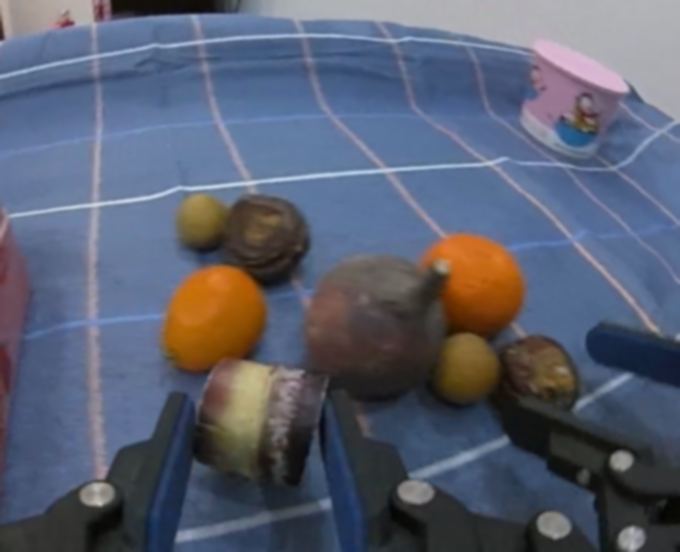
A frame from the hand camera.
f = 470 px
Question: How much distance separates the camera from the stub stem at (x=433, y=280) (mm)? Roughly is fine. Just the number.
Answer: 138

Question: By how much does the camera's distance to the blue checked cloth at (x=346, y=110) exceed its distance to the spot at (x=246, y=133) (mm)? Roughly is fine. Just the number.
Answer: 56

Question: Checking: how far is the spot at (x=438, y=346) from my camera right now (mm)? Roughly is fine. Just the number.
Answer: 154

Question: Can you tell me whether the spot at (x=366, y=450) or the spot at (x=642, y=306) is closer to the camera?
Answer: spot at (x=366, y=450)

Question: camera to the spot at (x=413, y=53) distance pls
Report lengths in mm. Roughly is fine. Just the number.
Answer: 400

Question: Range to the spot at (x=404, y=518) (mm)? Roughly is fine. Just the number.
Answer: 74

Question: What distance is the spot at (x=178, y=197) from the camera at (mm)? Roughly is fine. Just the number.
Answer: 239

